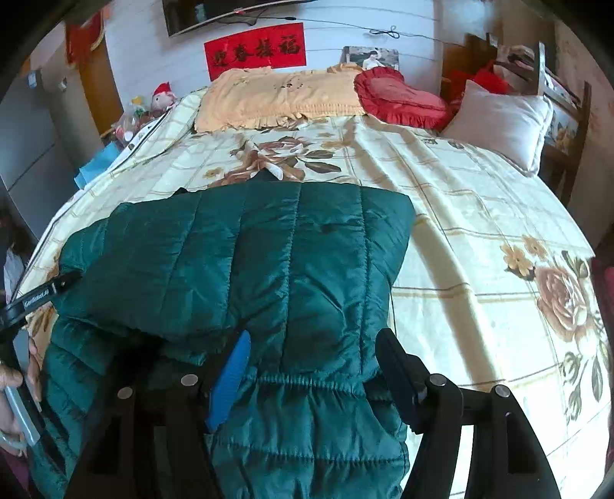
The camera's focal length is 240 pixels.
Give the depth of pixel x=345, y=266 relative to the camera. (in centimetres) 16.2 centimetres
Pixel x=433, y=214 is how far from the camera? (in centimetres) 27.8 centimetres
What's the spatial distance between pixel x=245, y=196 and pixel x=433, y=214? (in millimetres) 237 millimetres
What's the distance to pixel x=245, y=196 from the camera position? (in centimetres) 20.2 centimetres
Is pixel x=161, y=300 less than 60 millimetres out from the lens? nope
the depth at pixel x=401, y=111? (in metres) 0.620 metres
